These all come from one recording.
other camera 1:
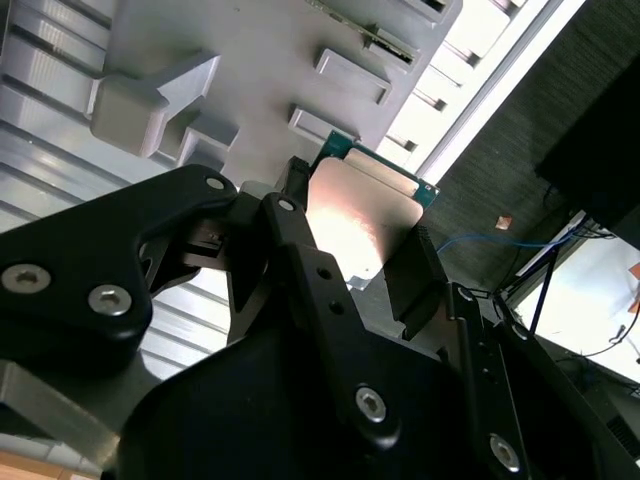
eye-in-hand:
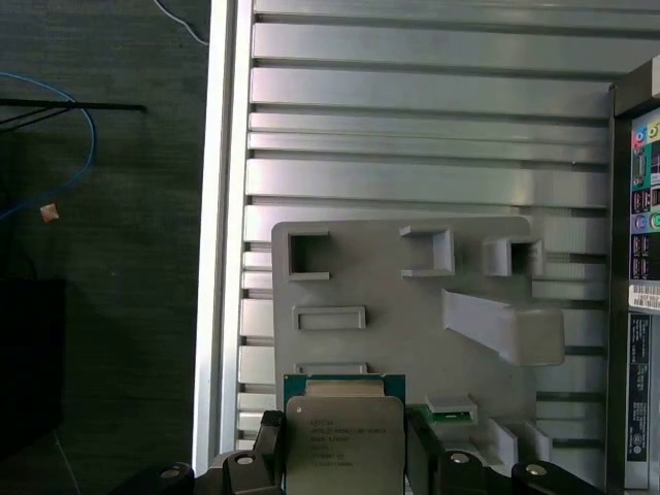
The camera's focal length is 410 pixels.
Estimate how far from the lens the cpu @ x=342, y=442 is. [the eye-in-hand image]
14.0cm.

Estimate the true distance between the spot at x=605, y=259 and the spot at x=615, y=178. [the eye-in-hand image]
6.9cm.

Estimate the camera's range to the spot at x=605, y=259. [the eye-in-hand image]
34.9cm.

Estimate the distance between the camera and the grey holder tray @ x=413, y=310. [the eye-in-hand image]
34.0cm.

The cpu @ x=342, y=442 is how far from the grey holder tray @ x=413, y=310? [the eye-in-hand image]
21.1cm.

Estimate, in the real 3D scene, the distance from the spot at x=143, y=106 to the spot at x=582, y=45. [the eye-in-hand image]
117.5cm.

